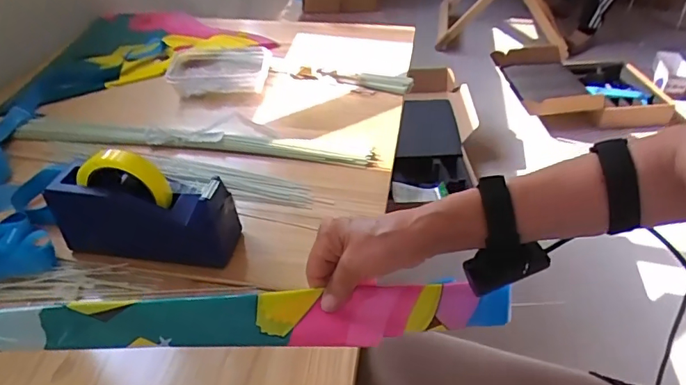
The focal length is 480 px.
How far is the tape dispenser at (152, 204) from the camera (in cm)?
56.7
